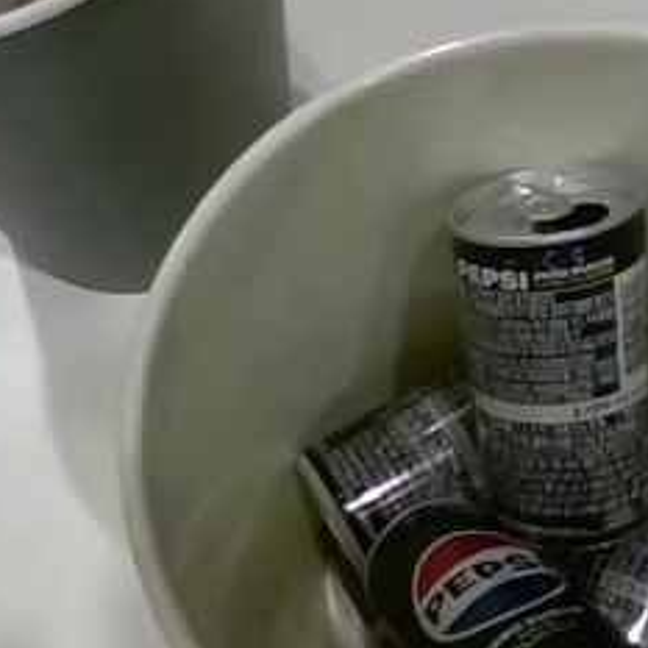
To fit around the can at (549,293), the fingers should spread 5.0 centimeters.
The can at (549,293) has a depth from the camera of 29.6 centimeters.
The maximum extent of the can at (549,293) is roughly 11.3 centimeters.
